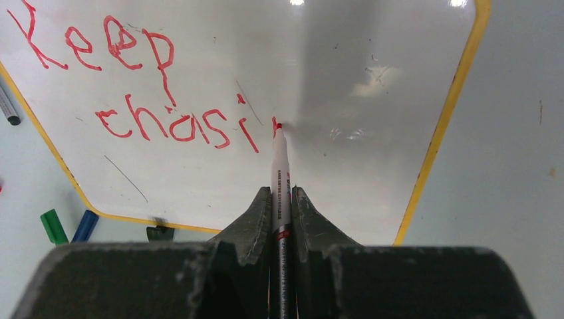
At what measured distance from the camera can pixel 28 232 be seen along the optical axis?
0.318 meters

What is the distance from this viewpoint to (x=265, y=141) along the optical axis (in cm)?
19.6

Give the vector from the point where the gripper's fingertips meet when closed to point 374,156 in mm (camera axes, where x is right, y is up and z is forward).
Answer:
(60, 20, 38)

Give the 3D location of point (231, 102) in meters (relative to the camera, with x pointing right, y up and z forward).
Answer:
(-0.034, 0.038, 0.182)

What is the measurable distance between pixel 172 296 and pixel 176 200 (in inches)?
9.29

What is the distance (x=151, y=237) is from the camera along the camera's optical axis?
0.267 meters

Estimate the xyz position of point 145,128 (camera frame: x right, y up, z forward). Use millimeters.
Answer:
(-101, 24, 208)

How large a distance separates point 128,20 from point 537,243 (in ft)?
1.197

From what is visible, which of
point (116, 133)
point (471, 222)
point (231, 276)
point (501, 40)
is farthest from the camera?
point (501, 40)

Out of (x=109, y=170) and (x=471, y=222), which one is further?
(x=471, y=222)

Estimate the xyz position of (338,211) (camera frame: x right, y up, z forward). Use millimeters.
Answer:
(42, -40, 224)

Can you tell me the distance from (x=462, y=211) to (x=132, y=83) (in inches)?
11.66

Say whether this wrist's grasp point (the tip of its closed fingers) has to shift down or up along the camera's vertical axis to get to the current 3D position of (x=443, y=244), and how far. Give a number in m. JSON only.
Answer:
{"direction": "down", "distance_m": 0.061}

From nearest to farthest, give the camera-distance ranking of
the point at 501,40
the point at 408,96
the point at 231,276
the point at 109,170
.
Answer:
the point at 231,276 → the point at 408,96 → the point at 109,170 → the point at 501,40

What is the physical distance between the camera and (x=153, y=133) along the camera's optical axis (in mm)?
209

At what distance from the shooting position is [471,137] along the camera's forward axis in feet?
0.917

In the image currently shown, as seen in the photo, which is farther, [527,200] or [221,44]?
[527,200]

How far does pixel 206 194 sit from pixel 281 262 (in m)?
0.155

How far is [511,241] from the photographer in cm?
25.8

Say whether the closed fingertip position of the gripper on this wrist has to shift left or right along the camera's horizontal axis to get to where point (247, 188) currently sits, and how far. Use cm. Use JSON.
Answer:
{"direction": "left", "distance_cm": 2.8}

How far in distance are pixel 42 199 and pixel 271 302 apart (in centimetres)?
36.2

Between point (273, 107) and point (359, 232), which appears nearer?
point (273, 107)

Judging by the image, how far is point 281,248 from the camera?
102mm

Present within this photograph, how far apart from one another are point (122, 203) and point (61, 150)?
0.222 feet

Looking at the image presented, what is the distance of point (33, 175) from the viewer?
333mm

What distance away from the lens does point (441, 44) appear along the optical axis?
14.1 cm

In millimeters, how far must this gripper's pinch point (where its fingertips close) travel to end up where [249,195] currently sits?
86
